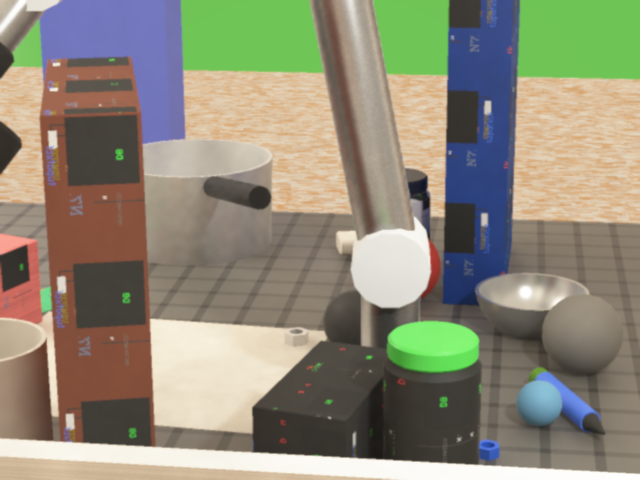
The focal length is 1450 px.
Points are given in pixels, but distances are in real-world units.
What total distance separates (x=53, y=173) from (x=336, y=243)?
0.747 metres

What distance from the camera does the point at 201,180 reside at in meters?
1.474

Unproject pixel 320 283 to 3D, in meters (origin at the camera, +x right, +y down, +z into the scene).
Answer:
(0.001, 0.043, 1.444)

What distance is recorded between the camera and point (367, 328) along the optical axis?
3.682 ft

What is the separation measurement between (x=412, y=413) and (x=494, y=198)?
42.5 cm

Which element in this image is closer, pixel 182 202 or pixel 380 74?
pixel 380 74

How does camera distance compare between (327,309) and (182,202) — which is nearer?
(327,309)

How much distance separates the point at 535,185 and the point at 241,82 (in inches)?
71.02

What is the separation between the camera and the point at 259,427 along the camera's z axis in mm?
973

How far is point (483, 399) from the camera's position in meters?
1.167

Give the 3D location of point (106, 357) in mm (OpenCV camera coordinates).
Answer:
(-128, 70, 869)

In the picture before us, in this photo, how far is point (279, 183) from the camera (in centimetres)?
415.6

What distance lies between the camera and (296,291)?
4.664 ft

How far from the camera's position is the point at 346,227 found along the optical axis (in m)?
1.629

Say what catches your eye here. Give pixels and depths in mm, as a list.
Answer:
- ball [539, 403]: 1098 mm
- jar [432, 394]: 954 mm

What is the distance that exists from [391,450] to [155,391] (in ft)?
0.897

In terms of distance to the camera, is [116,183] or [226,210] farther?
[226,210]

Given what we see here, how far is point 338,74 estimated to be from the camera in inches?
41.68
